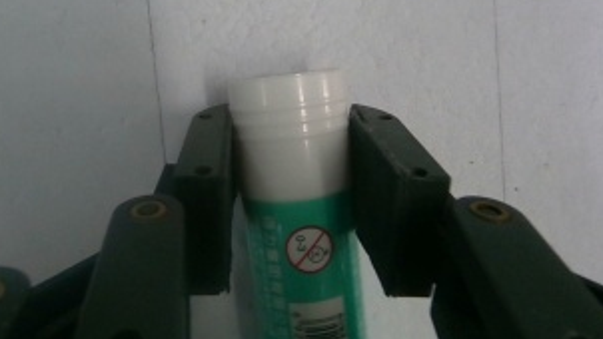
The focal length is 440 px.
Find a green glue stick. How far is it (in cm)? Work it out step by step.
Location: (290, 106)
Edge pixels: (247, 219), (349, 213)
Size in the image = sqrt((349 - 247)**2 + (219 - 213)**2) = 102 px
Physical size ~ 2.1 cm
Distance from the camera = focal length * physical size / size in the image = 440 * 2.1 / 102 = 9.1 cm
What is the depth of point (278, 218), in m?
0.09
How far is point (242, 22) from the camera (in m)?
0.12
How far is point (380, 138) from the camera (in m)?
0.08
